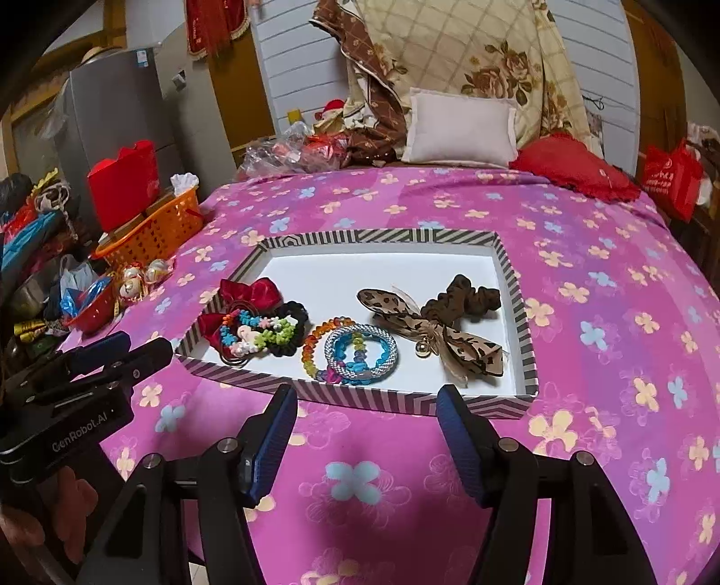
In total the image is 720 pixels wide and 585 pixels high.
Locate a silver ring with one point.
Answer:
(360,346)

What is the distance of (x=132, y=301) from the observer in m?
0.411

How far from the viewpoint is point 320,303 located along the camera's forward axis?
0.312m

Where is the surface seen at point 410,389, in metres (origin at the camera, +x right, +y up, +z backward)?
(0.039, -0.056, -0.218)

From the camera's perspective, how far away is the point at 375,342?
0.259 m

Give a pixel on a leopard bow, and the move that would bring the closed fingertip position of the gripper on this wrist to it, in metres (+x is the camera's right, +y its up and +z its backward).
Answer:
(431, 332), offset (0.058, 0.026, -0.106)

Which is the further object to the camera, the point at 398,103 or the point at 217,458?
the point at 398,103

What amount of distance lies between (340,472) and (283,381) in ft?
0.264

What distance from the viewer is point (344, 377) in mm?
221

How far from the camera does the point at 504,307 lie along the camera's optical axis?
258 mm

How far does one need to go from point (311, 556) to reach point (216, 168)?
6.091 feet

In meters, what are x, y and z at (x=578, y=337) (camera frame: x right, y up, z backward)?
(0.218, -0.018, -0.219)

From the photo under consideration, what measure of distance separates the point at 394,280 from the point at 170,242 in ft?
1.898

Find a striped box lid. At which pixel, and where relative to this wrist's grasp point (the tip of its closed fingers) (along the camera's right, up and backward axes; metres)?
(404, 403), offset (0.028, -0.022, -0.058)

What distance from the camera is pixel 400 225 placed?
0.433 metres

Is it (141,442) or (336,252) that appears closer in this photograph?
(141,442)

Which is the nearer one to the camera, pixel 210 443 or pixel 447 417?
pixel 447 417

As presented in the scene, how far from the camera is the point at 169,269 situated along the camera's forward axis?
45.9 cm

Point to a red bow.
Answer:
(249, 292)

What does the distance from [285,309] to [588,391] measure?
12.46 inches

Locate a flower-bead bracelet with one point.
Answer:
[252,332]

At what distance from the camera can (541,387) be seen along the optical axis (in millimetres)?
194
